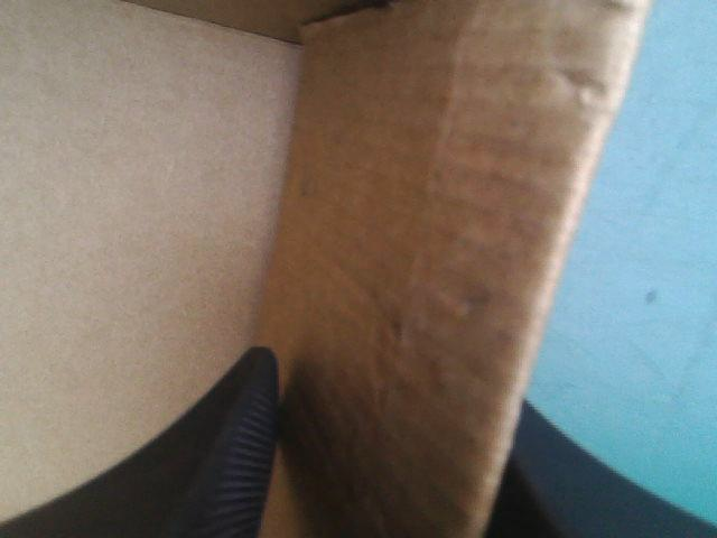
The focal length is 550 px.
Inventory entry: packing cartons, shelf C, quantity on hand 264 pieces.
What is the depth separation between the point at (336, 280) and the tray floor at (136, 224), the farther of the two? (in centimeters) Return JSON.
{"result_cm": 5.7}

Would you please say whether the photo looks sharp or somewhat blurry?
The photo looks somewhat blurry, especially close to the camera.

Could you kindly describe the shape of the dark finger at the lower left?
It tapers upwards to a narrow, rounded tip.

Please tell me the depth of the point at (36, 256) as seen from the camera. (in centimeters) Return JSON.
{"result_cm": 16.9}

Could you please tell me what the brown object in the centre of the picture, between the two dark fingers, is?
The side of a cardboard box

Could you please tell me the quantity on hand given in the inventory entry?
The entry gives a quantity on hand of 264 pieces.

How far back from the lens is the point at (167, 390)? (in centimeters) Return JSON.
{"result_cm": 17.4}

